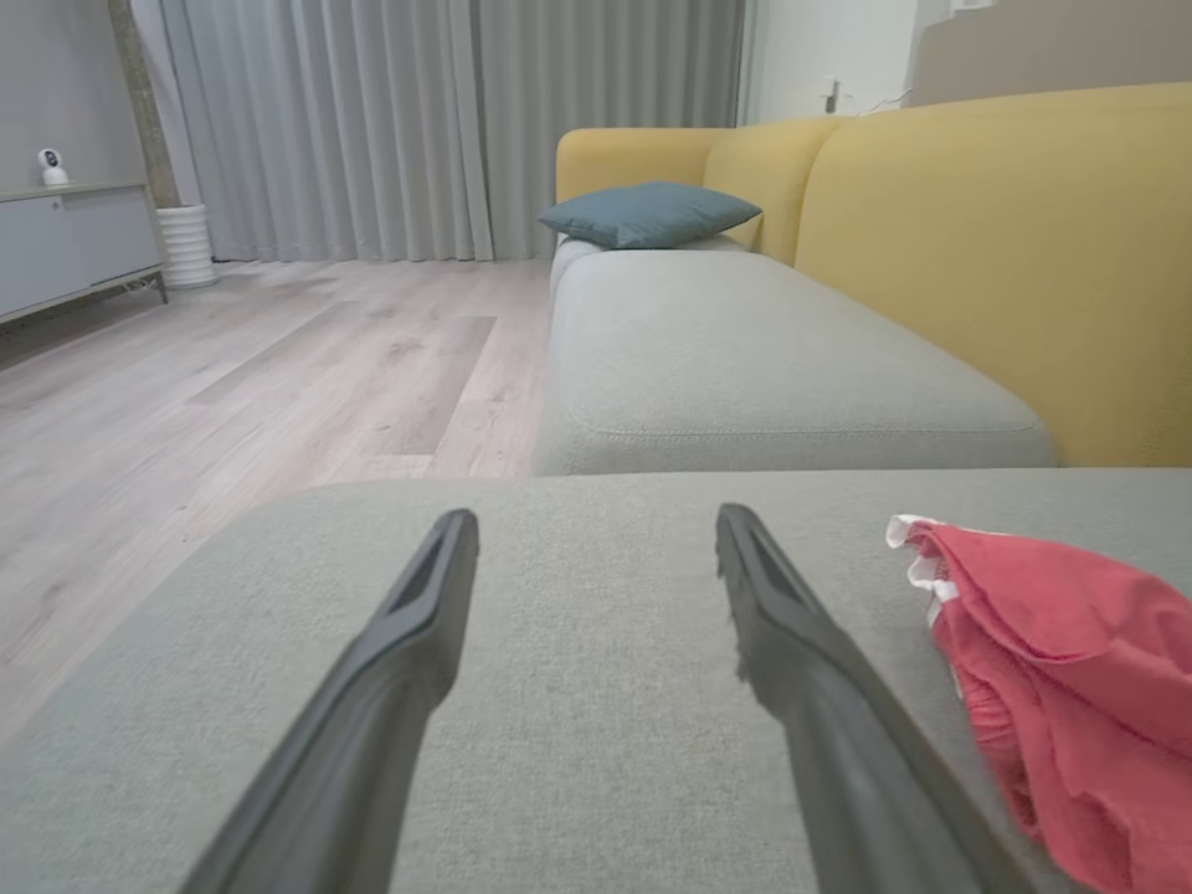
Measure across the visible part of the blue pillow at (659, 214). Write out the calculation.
Physical size ≈ 64.8 cm
Edges: (539, 218), (760, 212)
Size in the image = √((760 − 539)² + (218 − 212)²) = 221 px
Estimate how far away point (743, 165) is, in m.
1.983
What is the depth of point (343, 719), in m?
0.064
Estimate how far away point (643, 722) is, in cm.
25.1
